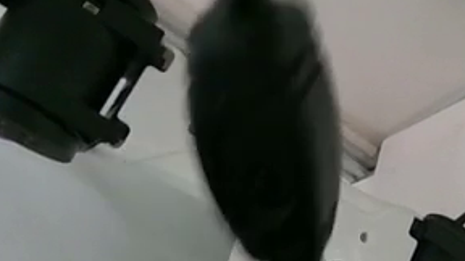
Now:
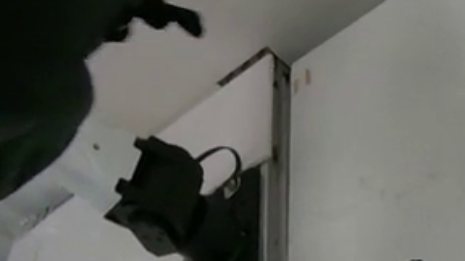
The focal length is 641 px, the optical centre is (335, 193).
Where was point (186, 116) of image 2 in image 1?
[446, 114]
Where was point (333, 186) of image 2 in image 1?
out of view
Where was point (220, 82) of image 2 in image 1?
out of view
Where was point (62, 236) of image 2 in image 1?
hidden
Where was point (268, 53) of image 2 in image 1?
out of view
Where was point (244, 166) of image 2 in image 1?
out of view
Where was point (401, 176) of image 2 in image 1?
out of view
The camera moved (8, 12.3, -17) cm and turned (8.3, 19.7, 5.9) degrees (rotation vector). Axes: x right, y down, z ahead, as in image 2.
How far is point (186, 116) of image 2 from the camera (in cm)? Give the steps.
In image 1: (446, 114)
Lens distortion: small
With the camera's turn undone = (446, 114) rotated by (-8.3, -19.7, -5.9) degrees = (220, 208)
Parallax in y = 208 - 116 = 92 px
Pixels from centre = 208 - 193 = 15 px
Depth = (focal length · move down - pixels from centre · move ahead) / parallax = (641 · 12.3 - 15 · (-17)) / 92 = (7884.3 - (-255)) / 92 = 8139.3 / 92 = 88.5 cm
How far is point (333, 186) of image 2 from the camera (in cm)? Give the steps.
In image 1: out of view, so can't triangulate
Depth ≈ 61.4 cm
